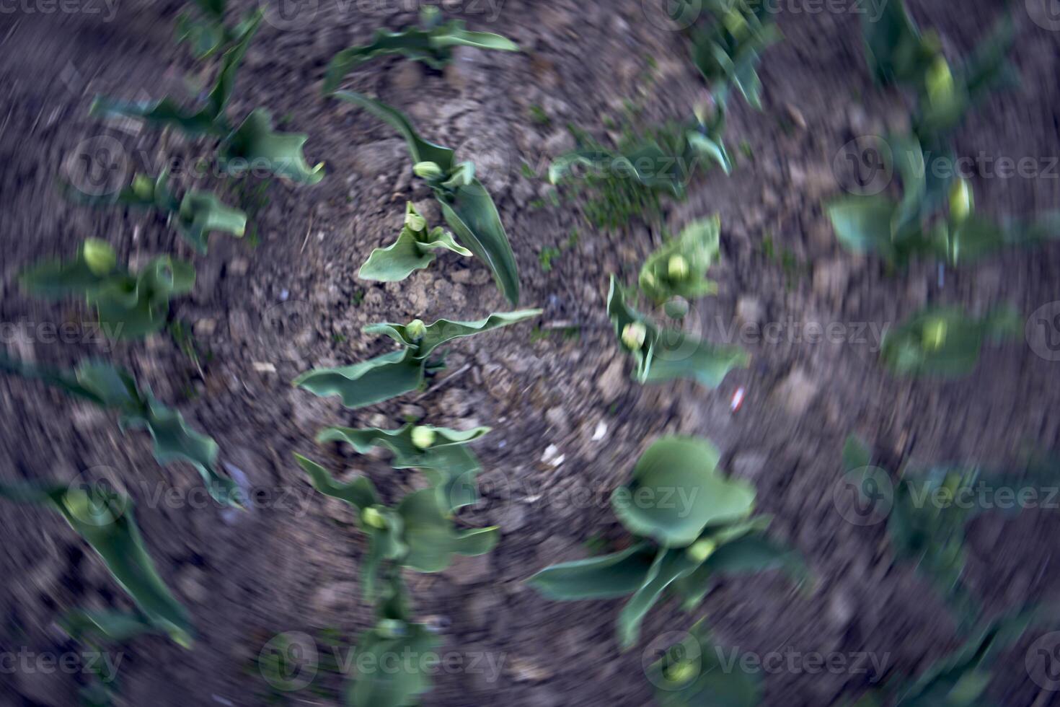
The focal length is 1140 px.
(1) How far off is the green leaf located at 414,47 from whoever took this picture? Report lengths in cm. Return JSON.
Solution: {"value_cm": 93.6}
